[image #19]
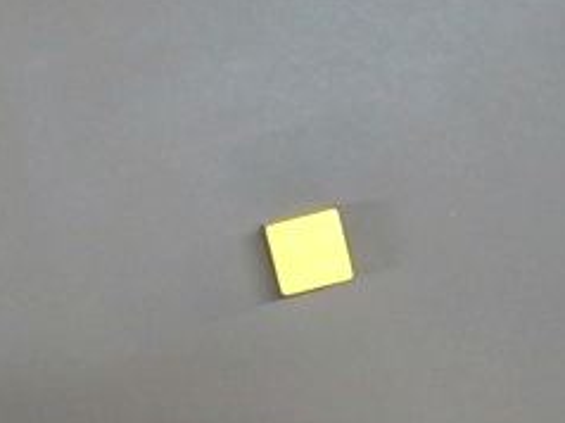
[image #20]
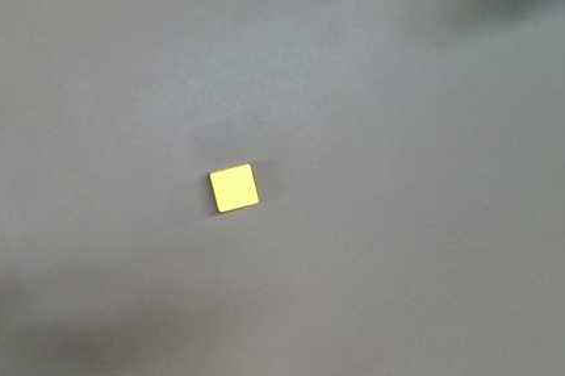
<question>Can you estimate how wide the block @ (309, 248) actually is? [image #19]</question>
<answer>6 cm.</answer>
